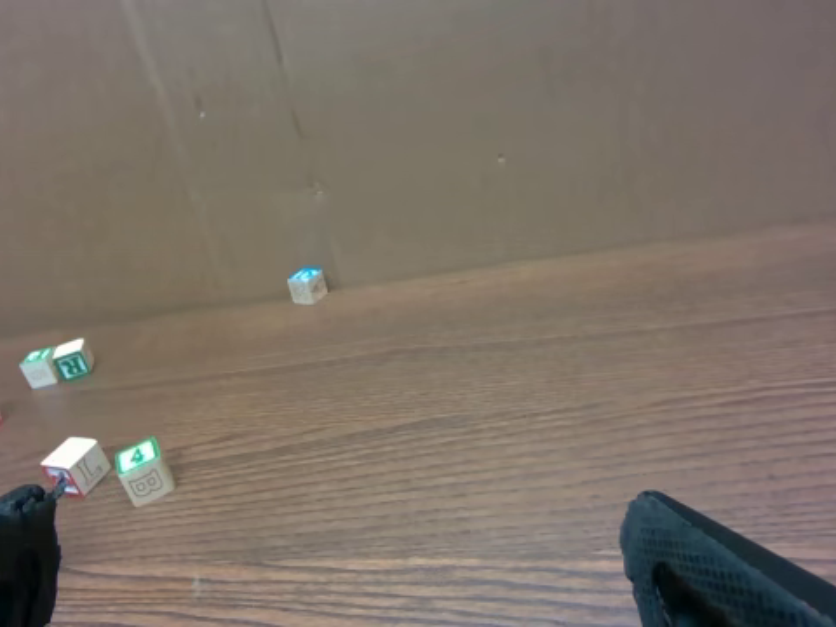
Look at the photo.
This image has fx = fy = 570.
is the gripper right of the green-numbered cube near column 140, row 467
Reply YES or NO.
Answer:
YES
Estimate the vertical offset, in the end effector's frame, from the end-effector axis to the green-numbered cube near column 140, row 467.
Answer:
0.184 meters down
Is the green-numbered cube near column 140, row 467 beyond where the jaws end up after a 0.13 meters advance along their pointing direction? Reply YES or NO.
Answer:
YES
